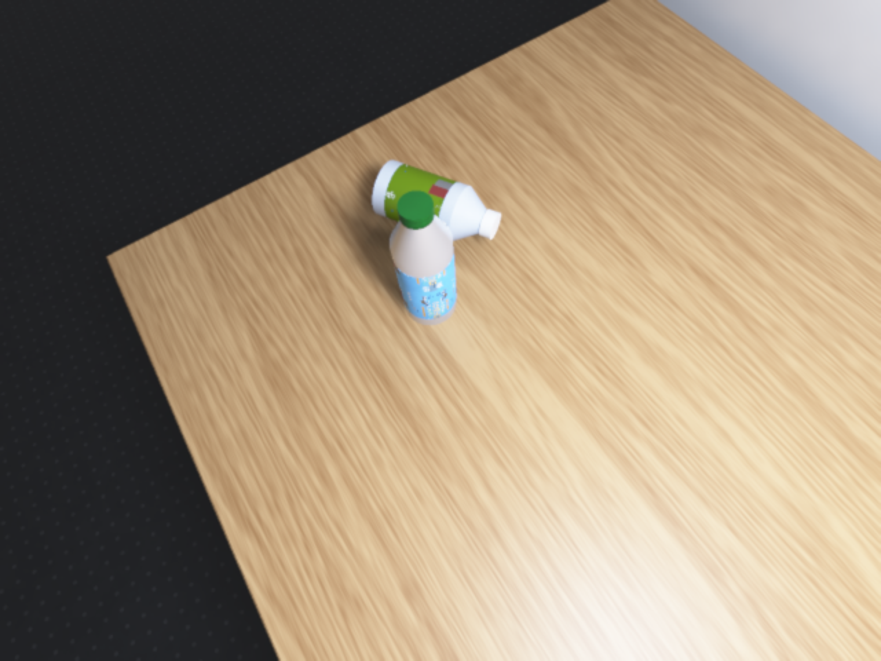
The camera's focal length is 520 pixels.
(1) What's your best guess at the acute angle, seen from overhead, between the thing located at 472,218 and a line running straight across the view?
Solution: 26°.
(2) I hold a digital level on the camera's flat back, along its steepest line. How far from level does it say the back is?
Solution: 25°.
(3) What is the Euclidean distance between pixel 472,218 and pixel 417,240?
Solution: 14 cm.
